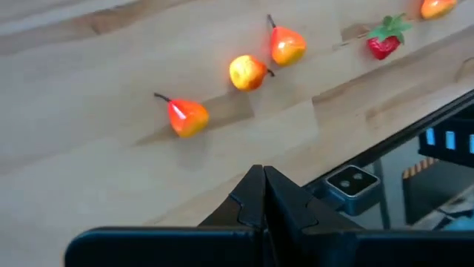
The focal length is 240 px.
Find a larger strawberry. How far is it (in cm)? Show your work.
Location: (386, 38)
Edge pixels: (381, 25), (398, 46)
Size in pixels = √((398 - 381)² + (46 - 25)²) = 27 px
True size ≈ 3.0 cm
Depth = focal length · true size / size in pixels = 240 · 3.0 / 27 = 26.7 cm
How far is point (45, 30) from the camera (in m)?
0.17
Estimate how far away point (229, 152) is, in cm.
23.9
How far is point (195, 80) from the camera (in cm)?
21.4
